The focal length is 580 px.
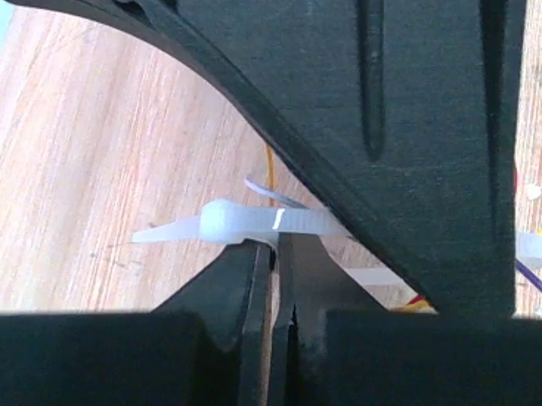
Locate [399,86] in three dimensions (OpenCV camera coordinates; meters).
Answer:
(0.022, -0.020, 0.097)

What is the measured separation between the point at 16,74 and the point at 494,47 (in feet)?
1.524

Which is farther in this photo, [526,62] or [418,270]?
[526,62]

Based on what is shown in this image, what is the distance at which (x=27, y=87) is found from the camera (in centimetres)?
45.7

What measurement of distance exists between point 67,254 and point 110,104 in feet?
0.329

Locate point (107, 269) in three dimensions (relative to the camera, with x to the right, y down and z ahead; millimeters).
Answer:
(-92, 37, 329)

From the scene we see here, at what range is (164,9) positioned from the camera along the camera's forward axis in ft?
0.290

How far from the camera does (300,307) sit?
3.33 inches

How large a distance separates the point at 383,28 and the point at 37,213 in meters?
0.347

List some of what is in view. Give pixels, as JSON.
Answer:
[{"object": "zip tie", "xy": [216, 225]}]

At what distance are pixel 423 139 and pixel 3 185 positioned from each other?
40.3cm

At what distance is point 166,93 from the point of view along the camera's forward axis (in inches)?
13.51

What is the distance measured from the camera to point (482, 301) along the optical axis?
0.101 meters

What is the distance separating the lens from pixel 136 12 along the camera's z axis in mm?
94

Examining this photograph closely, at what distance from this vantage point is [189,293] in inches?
3.58

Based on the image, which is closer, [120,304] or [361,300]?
[361,300]

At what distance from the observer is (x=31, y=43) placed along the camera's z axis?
478mm
